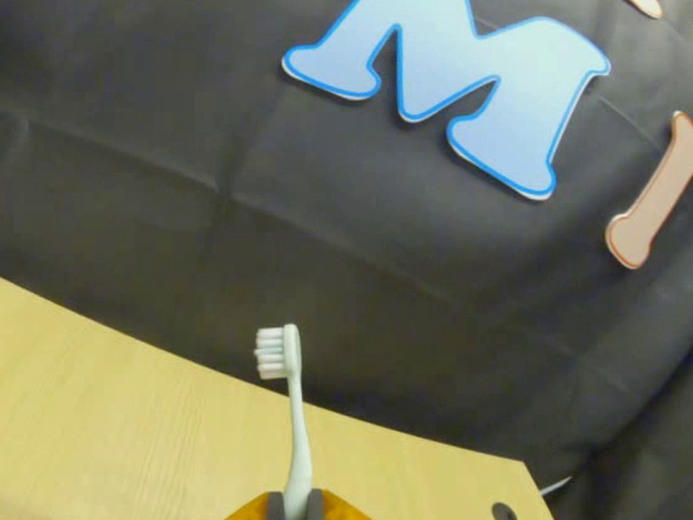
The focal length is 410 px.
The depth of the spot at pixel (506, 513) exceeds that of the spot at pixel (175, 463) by 18 centimeters.
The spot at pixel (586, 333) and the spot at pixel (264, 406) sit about 64 centimeters from each other.
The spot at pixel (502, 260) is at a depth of 62 centimeters.
